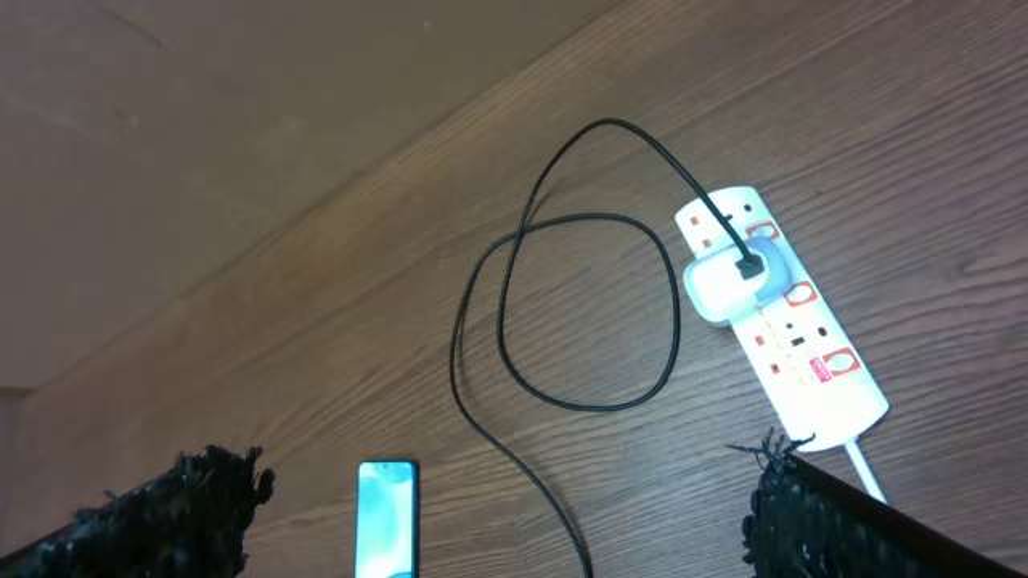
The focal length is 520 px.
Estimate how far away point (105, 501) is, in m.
0.77
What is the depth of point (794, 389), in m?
0.36
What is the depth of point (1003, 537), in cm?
31.8
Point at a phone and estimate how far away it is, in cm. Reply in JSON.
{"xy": [387, 479], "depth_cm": 53.1}
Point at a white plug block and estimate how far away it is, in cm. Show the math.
Position in the image: (815, 378)
Edge pixels: (696, 200), (846, 440)
Span in the image = sqrt((846 - 696)^2 + (440 - 200)^2) = 283 px
Real span ≈ 20.6 cm
Depth = focal length * real span / span in the image = 520 * 20.6 / 283 = 37.9 cm
